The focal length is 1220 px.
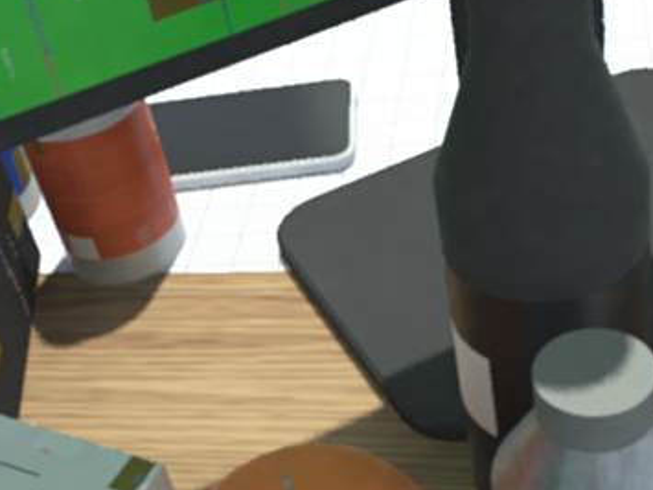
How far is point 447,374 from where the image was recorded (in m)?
0.462

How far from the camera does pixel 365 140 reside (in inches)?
24.24

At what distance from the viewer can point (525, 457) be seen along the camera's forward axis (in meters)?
0.305

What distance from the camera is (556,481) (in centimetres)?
29.5

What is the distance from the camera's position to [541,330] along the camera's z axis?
0.336m

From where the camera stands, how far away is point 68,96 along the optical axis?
0.397 meters
